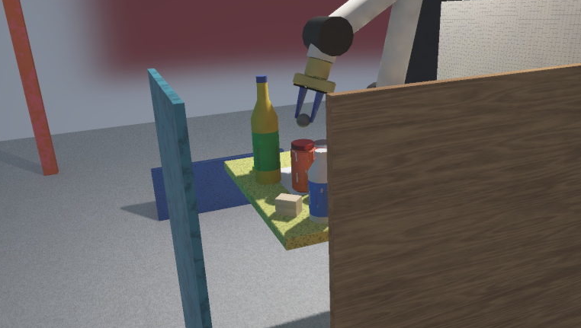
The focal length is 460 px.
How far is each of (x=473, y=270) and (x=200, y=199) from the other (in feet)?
7.344

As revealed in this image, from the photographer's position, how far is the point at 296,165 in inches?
47.05

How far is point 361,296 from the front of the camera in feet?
2.482

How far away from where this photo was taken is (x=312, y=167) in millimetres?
1023

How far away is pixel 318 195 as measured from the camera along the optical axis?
102.4cm

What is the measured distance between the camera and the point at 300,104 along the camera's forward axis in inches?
53.14

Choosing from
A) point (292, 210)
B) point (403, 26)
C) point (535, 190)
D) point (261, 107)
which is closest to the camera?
point (535, 190)

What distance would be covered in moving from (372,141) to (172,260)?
192.4cm

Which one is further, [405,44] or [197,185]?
[197,185]

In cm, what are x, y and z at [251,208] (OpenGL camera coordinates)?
(-25.1, -28.7, -295.5)

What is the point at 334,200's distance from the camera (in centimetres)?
68.2

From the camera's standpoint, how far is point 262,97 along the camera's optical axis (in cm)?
122.9

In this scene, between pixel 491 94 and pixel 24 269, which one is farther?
pixel 24 269

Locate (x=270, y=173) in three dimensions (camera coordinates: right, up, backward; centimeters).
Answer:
(-5.7, -2.8, -127.8)

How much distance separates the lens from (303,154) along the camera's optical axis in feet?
3.865

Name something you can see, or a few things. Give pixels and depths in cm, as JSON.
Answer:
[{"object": "block", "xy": [288, 205], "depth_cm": 107.8}, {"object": "bottle", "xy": [318, 187], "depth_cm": 101.7}, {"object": "jar", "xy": [301, 163], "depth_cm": 118.7}]

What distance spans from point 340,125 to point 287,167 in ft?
2.569

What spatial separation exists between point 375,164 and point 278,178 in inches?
24.84
